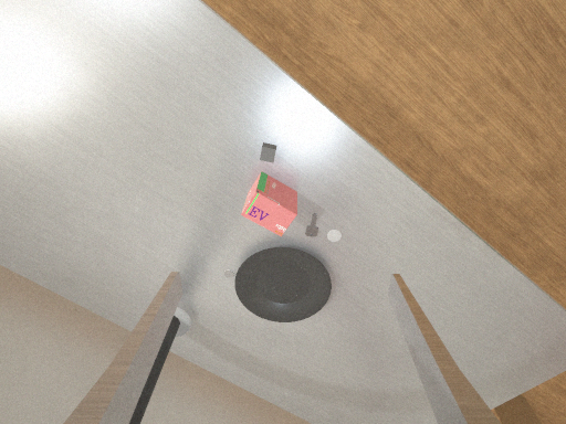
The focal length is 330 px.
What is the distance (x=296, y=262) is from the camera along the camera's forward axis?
0.579 m

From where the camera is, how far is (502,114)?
1.271 m

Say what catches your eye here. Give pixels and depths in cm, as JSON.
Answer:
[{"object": "plate", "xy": [283, 284], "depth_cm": 60.8}, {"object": "box", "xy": [271, 204], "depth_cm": 44.8}, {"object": "cube", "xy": [268, 152], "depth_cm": 47.3}, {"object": "coin", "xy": [334, 235], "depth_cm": 55.6}, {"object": "key", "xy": [312, 228], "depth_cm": 54.9}]

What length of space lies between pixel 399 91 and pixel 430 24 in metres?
0.231

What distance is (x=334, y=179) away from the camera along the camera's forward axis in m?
0.511

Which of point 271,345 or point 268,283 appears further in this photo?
point 271,345

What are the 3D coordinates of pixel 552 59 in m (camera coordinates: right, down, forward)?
(0.969, -0.551, 1.176)

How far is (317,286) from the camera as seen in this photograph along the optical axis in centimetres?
59.9

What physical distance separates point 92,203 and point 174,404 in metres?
0.468

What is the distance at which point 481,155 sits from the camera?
4.428ft

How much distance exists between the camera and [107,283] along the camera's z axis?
0.629 meters

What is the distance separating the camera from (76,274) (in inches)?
24.50

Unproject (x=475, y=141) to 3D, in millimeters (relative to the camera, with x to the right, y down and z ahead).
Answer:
(783, -285, 1325)

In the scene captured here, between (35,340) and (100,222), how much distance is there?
287mm

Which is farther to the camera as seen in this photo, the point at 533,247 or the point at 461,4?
the point at 533,247

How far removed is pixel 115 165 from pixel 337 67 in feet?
3.164

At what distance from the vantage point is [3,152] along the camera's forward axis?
1.681 ft
